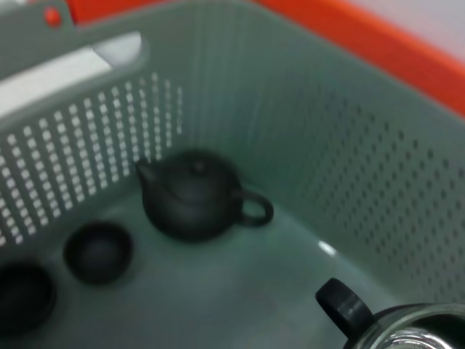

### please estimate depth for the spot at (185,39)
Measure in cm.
29.4 cm

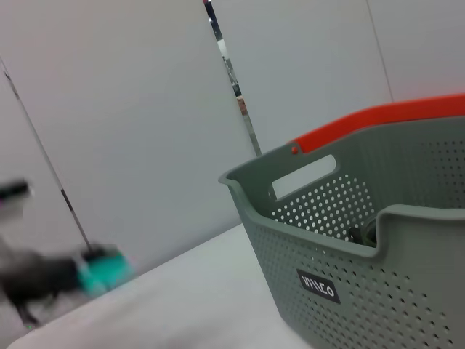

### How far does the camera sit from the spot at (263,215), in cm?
56.4 cm

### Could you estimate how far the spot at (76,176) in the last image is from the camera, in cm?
84.6 cm

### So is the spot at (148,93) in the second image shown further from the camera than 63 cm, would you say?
yep

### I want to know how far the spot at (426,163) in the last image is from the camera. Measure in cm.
55.8 cm

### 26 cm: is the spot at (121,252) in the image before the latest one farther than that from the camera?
yep

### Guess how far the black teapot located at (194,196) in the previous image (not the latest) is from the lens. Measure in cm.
33.9 cm

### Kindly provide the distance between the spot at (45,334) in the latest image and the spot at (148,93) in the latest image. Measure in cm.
47.6 cm

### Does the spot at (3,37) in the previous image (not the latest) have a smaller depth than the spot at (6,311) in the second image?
yep

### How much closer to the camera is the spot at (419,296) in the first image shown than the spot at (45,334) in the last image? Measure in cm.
43.7 cm

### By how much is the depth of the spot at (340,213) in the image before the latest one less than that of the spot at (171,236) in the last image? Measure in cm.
58.9 cm

